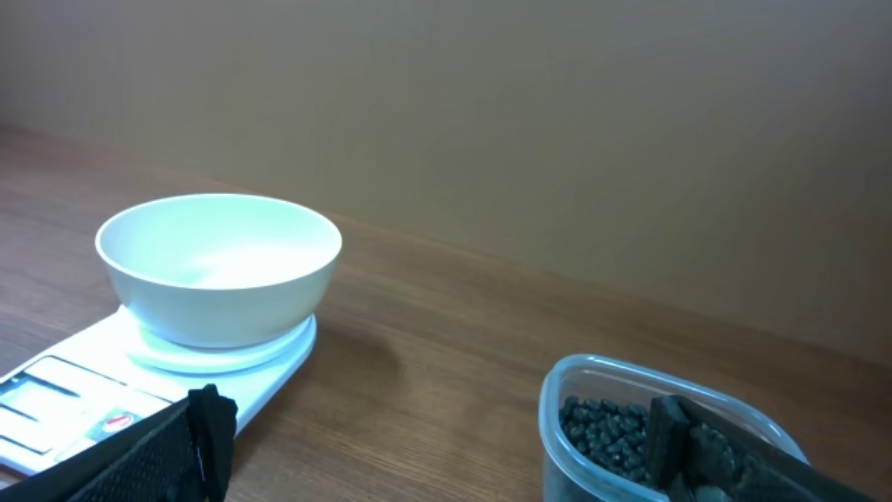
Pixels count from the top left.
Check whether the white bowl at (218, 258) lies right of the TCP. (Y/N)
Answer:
N
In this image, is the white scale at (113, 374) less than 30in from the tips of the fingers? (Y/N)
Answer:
Y
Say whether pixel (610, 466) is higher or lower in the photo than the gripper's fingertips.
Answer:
Pixel (610, 466) is lower in the photo.
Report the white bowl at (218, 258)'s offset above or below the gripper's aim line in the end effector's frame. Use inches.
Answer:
Go 4.1in down.
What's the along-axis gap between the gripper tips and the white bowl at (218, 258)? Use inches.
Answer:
Looks like 11.4in.
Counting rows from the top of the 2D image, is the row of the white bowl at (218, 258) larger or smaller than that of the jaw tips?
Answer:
The row number is smaller for the white bowl at (218, 258).
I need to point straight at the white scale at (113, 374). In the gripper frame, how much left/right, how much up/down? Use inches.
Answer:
It's 8.8in left and 5.2in down.
